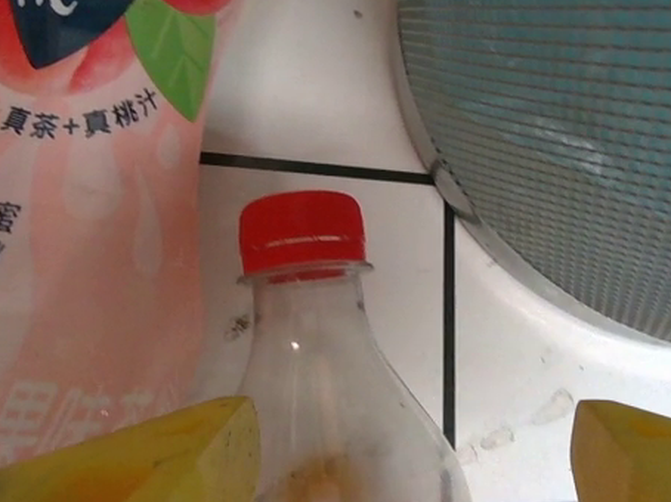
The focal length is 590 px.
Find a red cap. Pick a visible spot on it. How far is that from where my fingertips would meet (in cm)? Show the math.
Where the fingertips would meet: pixel (415, 427), depth ≈ 9.4 cm
Red cap: pixel (288, 229), depth ≈ 12.9 cm
Forward = object depth - fingertip depth = 12.9 - 9.4 = 3.5 cm
Right of the fingertips ≈ -2.7 cm
Down from the fingertips ≈ -3.1 cm
Total distance = √(forward² + right² + down²) = √(3.5² + (-2.7)² + (-3.1)²) = 5.4 cm
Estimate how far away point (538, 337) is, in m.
0.185
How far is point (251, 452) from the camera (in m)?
0.092
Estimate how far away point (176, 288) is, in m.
0.126
